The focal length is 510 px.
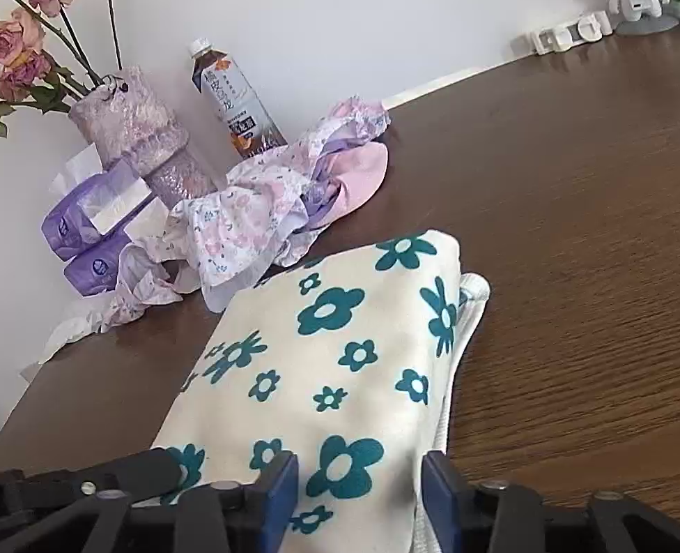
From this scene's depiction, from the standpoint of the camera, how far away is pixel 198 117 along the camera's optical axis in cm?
72.8

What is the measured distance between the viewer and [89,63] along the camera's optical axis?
65.3 centimetres

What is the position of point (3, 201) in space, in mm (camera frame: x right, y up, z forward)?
(-701, 175, 921)

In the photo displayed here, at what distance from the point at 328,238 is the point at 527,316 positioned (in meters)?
0.220

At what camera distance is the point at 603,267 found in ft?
0.774

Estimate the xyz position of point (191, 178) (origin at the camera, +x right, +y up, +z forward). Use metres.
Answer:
(-0.215, 0.145, 0.729)

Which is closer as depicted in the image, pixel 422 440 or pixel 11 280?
pixel 422 440

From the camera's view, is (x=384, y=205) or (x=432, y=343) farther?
(x=384, y=205)

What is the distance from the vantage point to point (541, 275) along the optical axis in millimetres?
255

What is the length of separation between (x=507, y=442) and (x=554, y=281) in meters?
0.096

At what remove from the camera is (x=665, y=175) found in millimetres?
266

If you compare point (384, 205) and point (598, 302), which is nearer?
point (598, 302)

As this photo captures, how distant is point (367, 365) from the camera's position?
6.75 inches

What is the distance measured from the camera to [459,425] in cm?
20.7

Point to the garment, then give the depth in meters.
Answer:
(333, 367), 0.176 meters

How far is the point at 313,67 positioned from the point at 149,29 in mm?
249

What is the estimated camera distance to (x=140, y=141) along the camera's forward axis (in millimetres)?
663

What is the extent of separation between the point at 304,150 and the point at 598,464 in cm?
35.9
